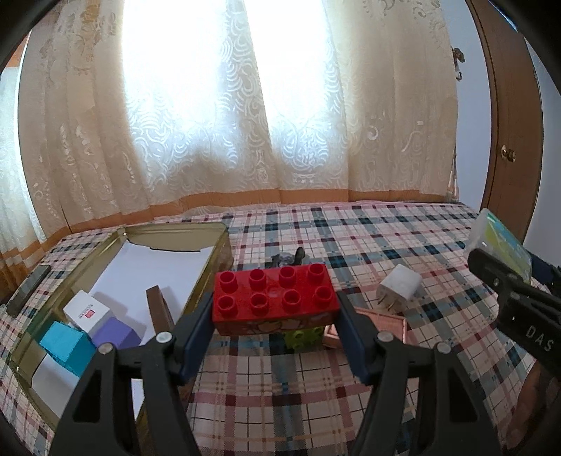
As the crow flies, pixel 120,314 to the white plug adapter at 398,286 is 305 mm.
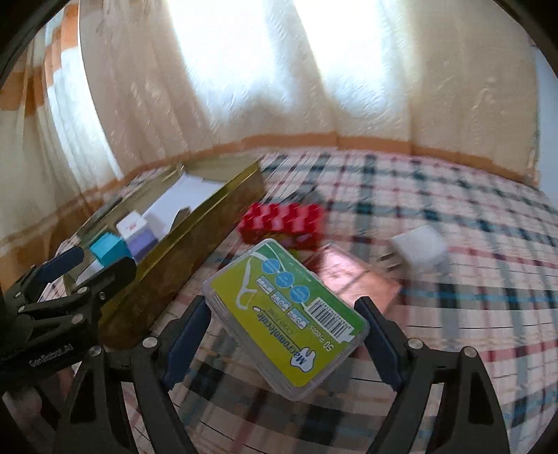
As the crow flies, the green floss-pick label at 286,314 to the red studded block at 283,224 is 77 mm.
